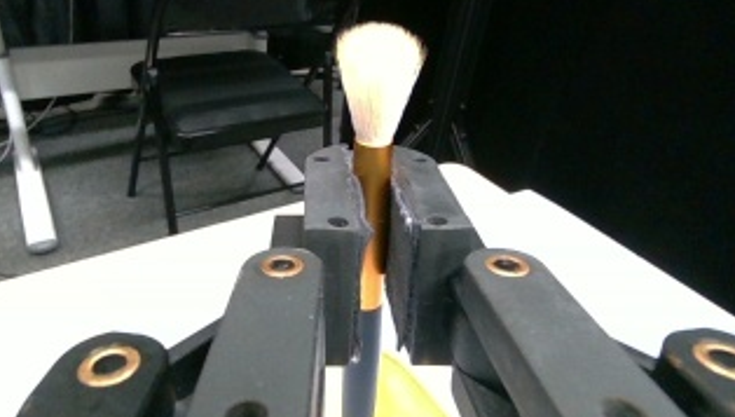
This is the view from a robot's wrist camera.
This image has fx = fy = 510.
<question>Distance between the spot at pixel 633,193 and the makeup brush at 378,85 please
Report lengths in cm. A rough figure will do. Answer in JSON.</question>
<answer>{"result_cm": 116}</answer>
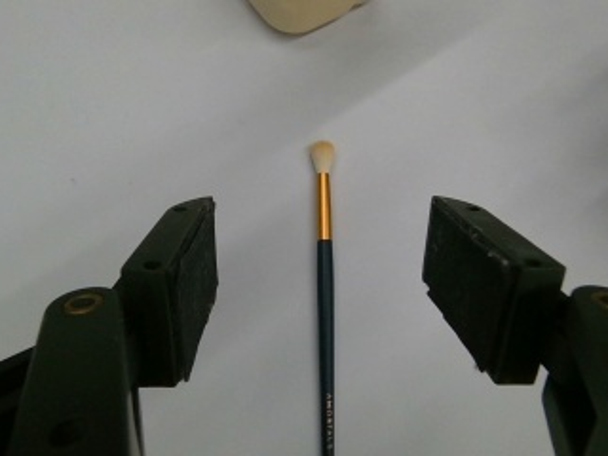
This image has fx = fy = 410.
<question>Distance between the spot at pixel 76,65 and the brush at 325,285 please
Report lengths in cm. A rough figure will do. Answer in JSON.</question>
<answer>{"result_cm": 17}</answer>
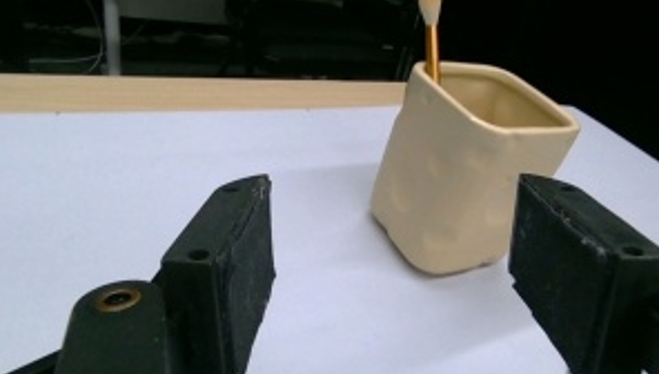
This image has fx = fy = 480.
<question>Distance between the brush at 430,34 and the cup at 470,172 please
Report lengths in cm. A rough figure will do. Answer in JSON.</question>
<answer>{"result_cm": 9}</answer>
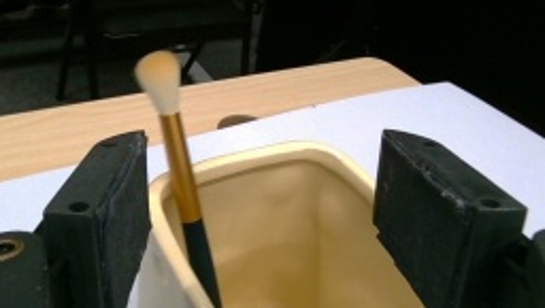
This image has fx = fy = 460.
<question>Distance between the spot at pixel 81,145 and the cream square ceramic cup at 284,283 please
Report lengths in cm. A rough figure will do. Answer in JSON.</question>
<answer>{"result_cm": 21}</answer>
